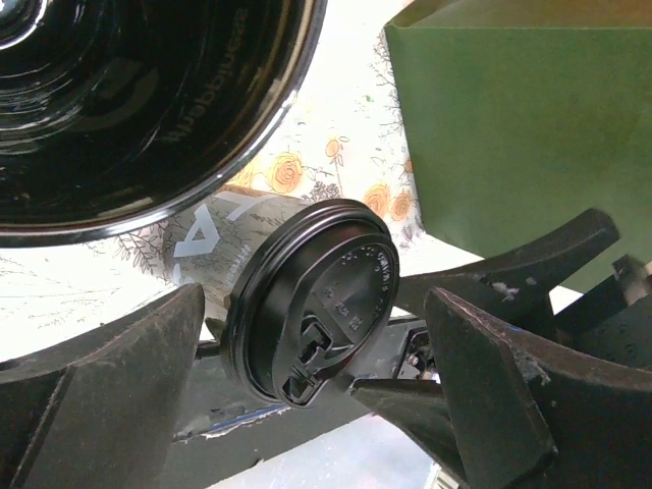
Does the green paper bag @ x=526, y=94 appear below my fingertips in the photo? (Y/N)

N

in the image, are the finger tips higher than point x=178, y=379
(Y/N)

Y

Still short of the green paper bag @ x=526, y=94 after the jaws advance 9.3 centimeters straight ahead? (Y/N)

Y

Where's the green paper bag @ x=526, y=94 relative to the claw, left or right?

right

